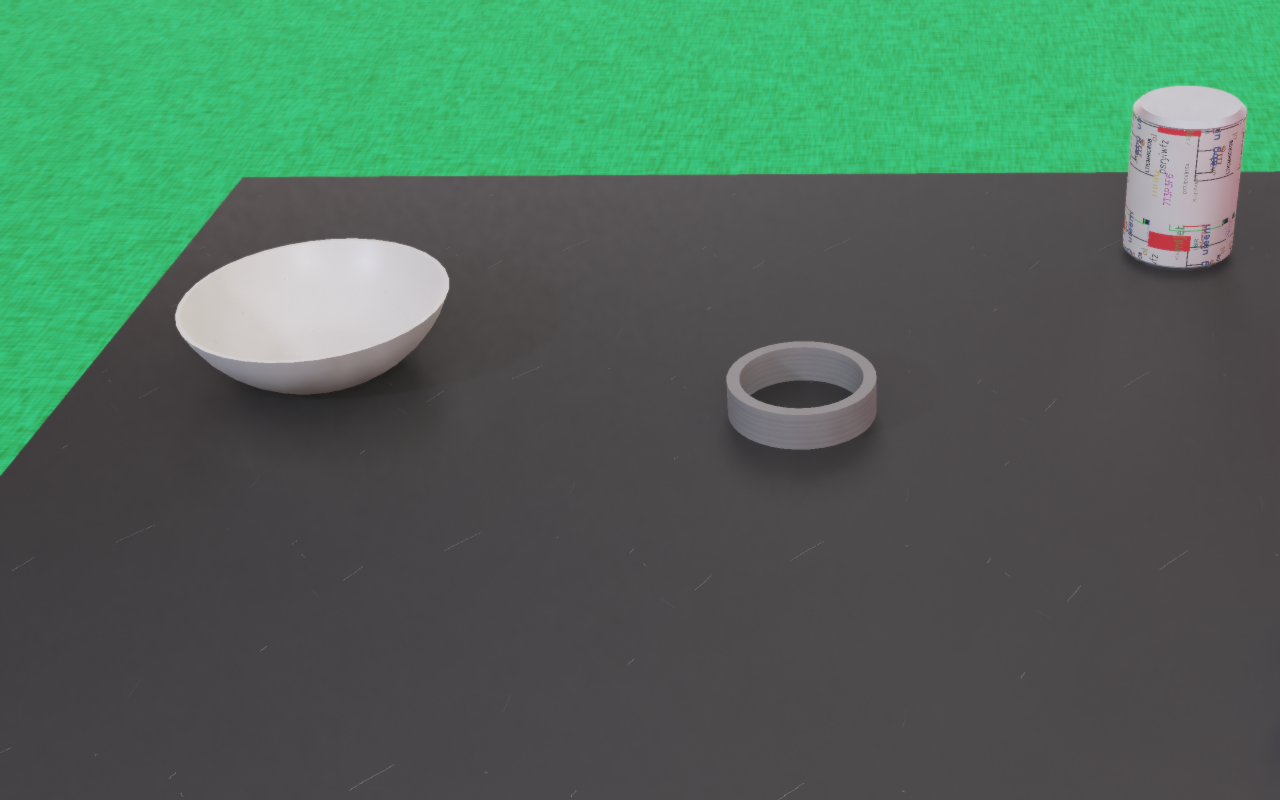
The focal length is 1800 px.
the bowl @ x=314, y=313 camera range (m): 1.25
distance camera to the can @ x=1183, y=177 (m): 1.20
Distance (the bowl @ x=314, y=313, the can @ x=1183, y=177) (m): 0.60
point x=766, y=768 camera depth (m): 0.83
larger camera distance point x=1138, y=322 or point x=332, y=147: point x=332, y=147
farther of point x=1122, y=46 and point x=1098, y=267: point x=1122, y=46
